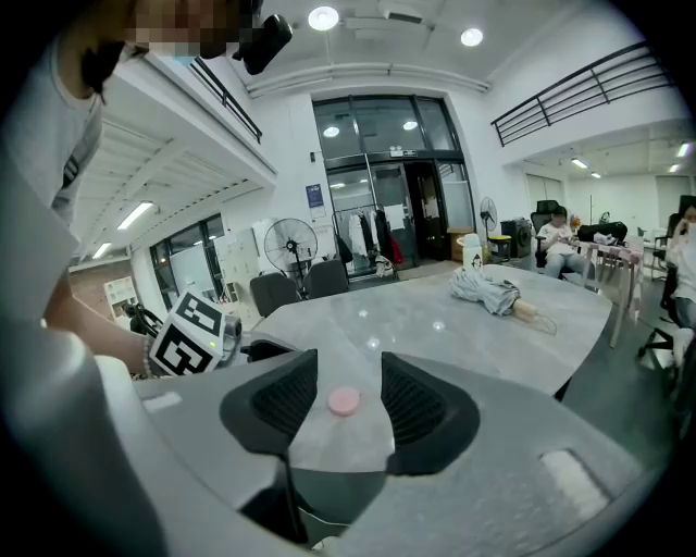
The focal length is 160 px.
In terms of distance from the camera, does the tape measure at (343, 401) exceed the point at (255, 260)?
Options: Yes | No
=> No
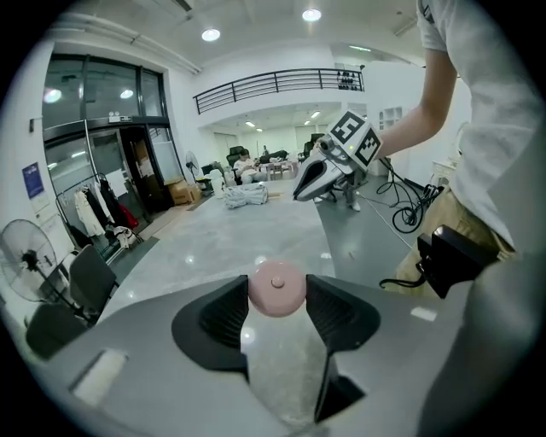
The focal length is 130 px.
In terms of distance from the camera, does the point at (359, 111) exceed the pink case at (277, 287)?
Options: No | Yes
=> Yes
